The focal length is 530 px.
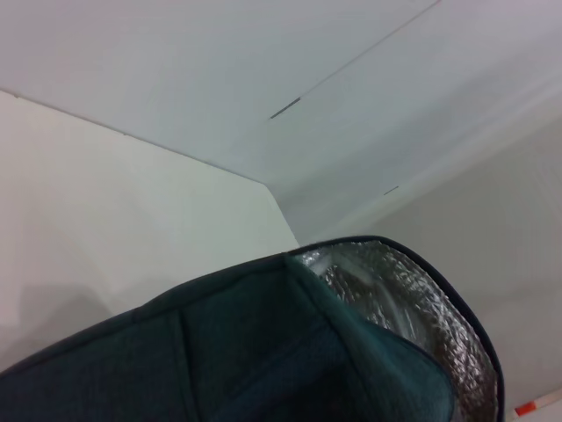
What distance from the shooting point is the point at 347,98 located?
676 mm

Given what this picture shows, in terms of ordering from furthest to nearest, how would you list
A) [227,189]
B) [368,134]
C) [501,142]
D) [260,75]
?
[501,142]
[368,134]
[227,189]
[260,75]

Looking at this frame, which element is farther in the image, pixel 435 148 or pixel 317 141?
pixel 435 148

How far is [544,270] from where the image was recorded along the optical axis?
1379 mm

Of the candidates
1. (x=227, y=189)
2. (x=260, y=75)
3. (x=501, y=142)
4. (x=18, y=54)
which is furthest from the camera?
(x=501, y=142)

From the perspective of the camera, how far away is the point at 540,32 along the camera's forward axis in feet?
2.453

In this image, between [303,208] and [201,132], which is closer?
[201,132]

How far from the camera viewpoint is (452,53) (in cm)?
68.7

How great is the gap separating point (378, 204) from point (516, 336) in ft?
1.676

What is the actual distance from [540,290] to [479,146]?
1.436 feet

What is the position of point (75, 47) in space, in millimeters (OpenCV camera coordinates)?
(-144, -120, 389)

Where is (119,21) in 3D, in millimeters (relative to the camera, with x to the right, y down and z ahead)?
(-111, -137, 385)

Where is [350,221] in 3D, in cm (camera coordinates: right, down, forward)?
(18.9, 2.0, 134.7)

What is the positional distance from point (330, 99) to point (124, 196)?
0.302m

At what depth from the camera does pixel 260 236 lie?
0.705m

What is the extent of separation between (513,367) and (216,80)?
123.5cm

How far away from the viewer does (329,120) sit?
713 millimetres

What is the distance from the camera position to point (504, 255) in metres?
1.396

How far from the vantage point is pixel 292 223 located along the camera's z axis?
1.128 meters

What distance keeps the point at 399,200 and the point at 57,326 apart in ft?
3.728

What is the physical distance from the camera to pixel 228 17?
1.414 feet

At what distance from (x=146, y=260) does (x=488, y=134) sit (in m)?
0.950

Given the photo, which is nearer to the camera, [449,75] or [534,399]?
[449,75]
